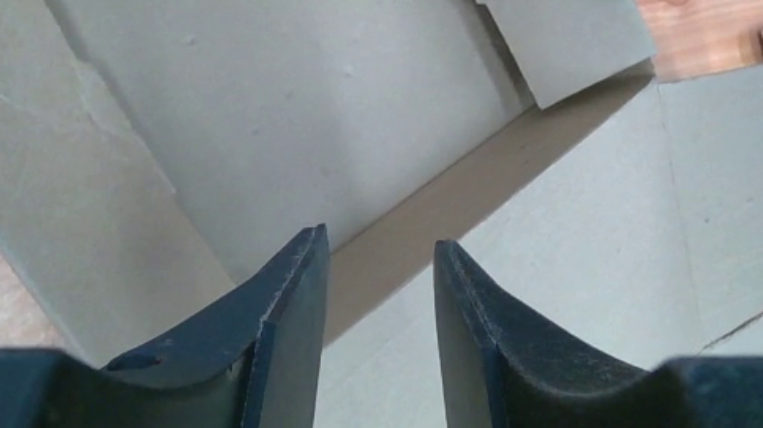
Query: Does the box at (187, 22) lie on the left-hand or right-hand side of the gripper?
Result: Left!
Query: Looking down the gripper's axis, how far ahead of the tips is the box at (187, 22)?
Result: Around 129 millimetres forward.
